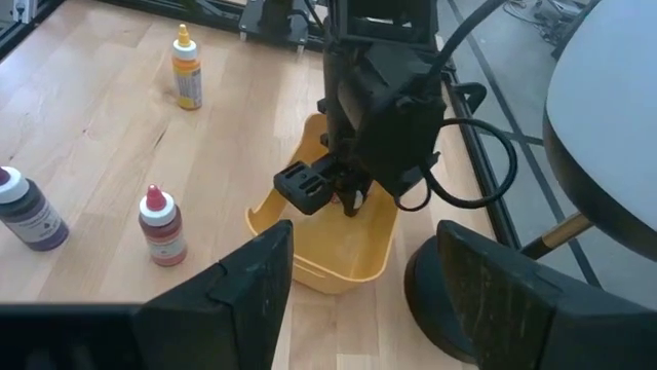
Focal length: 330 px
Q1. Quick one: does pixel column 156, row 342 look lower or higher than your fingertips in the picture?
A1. lower

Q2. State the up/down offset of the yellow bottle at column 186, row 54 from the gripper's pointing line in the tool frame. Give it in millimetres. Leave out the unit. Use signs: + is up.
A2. +60

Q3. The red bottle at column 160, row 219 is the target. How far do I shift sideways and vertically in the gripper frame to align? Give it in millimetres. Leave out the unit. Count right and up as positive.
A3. [-151, -71]

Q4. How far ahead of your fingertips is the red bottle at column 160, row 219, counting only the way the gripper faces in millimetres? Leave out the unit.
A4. 153

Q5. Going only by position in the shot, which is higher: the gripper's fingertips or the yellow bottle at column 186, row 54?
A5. the yellow bottle at column 186, row 54

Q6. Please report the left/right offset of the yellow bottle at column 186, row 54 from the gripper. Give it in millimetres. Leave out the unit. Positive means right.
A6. -190

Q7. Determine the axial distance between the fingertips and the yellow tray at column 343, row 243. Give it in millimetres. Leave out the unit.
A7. 263

